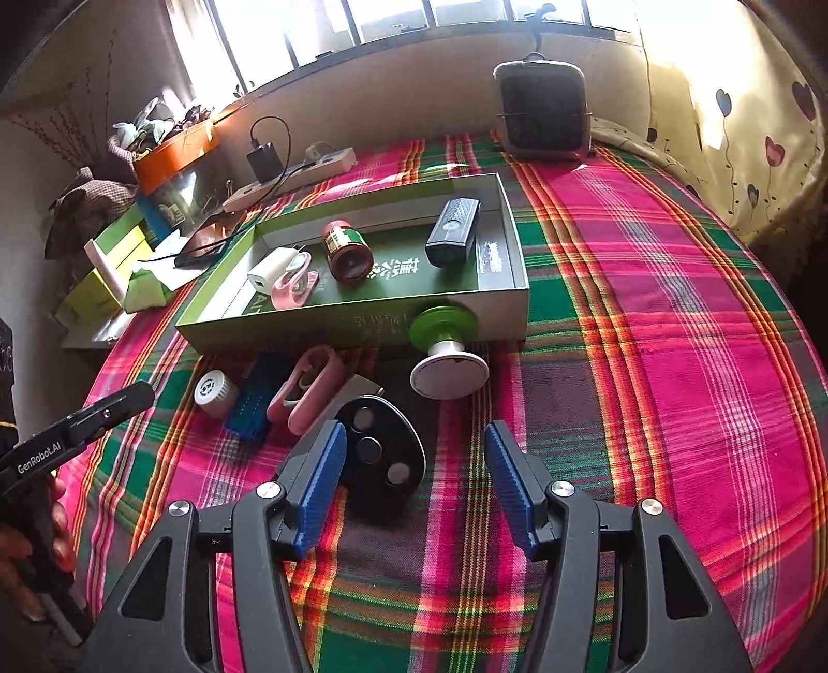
Where in the image do you see a green-and-white spool, and how far from the camera (in millimeters)?
=> [446, 352], 125 mm
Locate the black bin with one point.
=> Not in view.
Does this frame include the small grey heater?
=> Yep.
What's the depth to the red-capped brown bottle? Use millimeters. A rough figure will do.
=> ~203 mm.
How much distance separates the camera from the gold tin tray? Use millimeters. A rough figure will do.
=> No gold tin tray in view.
